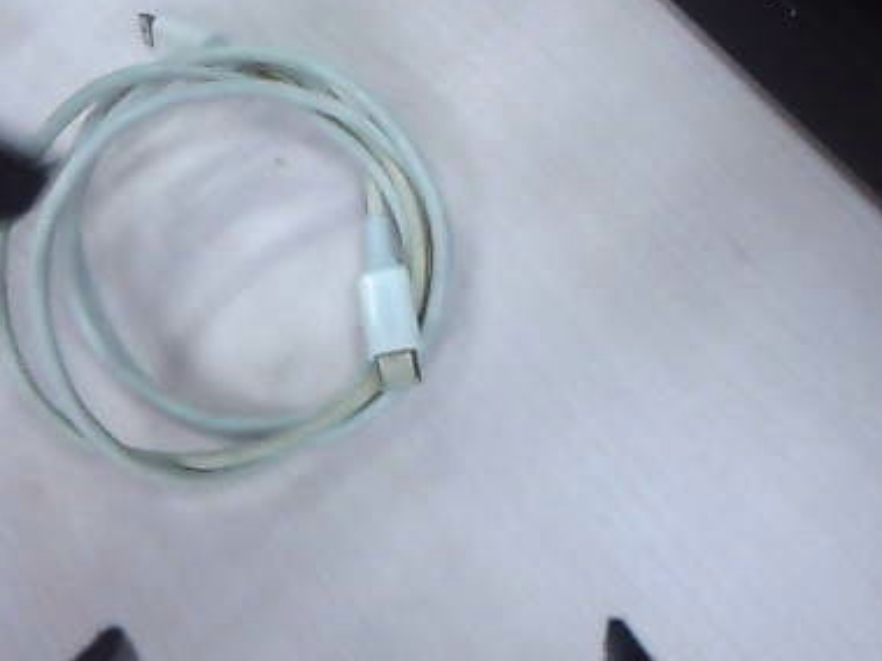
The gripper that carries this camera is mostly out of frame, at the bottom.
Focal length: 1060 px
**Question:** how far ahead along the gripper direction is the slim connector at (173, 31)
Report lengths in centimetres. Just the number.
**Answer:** 15.4

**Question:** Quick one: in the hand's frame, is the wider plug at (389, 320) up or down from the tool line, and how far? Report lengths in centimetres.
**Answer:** 4.4 down

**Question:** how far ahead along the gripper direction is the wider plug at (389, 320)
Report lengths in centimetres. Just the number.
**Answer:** 10.7

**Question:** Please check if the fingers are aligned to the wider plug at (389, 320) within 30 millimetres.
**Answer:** nope

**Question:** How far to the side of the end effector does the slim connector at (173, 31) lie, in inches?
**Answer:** 2.4 left

